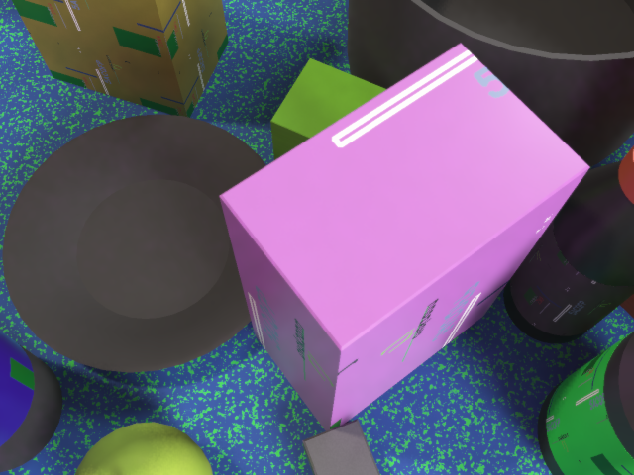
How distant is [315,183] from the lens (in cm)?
22.8

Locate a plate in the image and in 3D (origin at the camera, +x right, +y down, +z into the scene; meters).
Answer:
(131, 244), at (-0.102, 0.004, 0.387)

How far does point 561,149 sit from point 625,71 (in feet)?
0.356

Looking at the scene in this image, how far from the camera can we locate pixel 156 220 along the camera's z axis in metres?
0.393

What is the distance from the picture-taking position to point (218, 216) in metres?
0.395

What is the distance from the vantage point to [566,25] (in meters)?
0.453

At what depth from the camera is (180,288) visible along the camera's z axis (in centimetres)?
37.7

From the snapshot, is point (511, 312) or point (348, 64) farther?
point (348, 64)

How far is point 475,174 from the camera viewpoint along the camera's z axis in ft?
0.752

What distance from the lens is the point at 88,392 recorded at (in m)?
0.358

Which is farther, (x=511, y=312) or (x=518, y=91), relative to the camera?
(x=511, y=312)

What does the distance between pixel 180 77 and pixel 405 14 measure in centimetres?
13.5

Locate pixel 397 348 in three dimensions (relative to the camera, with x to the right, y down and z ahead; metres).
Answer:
(0.031, 0.043, 0.271)

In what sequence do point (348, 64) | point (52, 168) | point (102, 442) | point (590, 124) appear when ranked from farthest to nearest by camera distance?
point (348, 64) → point (52, 168) → point (590, 124) → point (102, 442)

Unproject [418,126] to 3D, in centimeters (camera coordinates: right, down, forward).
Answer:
(3.4, -3.8, 23.7)

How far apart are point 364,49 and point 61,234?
19.5cm

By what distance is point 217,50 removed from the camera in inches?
17.13

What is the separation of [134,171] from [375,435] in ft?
0.651
